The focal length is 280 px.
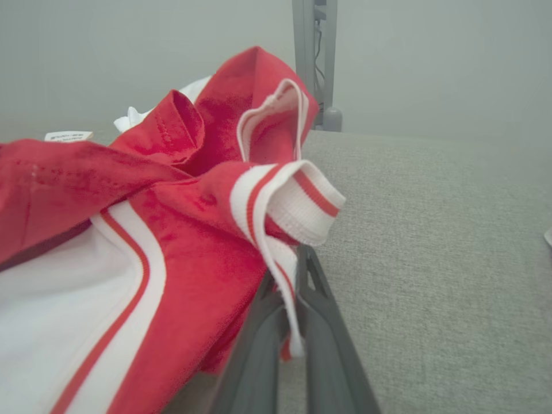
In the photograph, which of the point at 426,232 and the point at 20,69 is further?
the point at 20,69

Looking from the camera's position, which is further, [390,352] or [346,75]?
[346,75]

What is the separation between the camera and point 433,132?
1.799 feet

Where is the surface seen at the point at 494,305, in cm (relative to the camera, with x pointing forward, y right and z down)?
(14.0, 11.4, 5.1)

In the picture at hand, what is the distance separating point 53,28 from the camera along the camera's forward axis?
1.909ft

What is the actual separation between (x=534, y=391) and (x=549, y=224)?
0.12m

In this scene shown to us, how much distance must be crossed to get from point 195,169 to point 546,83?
1.937 feet

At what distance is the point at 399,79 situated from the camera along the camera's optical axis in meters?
0.50

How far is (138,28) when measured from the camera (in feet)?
1.78

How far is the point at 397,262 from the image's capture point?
0.16 meters

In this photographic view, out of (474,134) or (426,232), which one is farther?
(474,134)

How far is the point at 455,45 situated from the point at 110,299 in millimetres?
564

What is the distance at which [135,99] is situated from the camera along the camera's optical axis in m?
0.67

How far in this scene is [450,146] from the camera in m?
0.27

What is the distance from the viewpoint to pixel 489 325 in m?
0.13

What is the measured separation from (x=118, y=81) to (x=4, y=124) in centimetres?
31.1

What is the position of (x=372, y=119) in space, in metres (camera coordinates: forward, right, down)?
(0.567, 0.195, -0.176)
